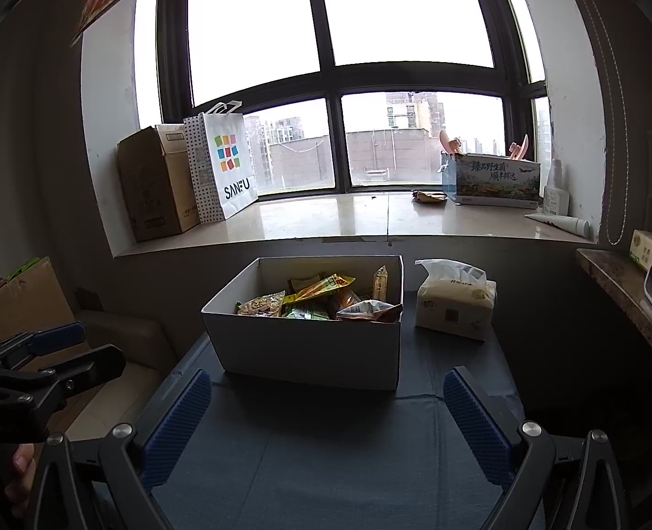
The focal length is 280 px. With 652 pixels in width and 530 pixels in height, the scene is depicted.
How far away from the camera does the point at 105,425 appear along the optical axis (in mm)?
551

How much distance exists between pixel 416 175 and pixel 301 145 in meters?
0.486

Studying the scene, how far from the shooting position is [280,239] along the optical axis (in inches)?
25.02

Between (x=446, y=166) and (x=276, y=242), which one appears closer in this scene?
(x=276, y=242)

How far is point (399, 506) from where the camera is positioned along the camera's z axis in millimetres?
204

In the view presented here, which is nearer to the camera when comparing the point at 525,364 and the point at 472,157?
the point at 525,364

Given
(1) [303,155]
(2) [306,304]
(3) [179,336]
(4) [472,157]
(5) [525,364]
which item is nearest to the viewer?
(2) [306,304]

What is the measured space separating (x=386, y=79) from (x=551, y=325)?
988 millimetres

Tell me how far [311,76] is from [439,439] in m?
1.192

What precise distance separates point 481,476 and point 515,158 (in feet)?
2.934

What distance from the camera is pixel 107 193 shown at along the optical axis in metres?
0.756

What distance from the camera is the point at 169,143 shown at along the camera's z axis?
2.543ft

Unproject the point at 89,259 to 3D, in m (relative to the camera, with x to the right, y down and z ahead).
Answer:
(-0.954, -0.049, 0.840)

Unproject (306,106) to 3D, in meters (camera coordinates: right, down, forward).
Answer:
(-0.080, -0.656, 1.028)

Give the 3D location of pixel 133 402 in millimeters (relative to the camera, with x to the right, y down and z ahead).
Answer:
(-634, 434, 677)

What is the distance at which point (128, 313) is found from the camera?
899 millimetres

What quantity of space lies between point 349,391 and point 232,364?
7.72 inches

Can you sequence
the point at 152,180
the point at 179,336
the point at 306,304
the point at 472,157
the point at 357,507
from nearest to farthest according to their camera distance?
the point at 357,507, the point at 306,304, the point at 472,157, the point at 152,180, the point at 179,336

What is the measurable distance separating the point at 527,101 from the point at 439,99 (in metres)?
0.359

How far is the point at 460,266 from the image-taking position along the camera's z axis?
1.345 ft

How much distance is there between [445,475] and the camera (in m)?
0.227

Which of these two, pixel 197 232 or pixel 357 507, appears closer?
pixel 357 507

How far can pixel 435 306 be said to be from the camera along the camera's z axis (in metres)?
0.449
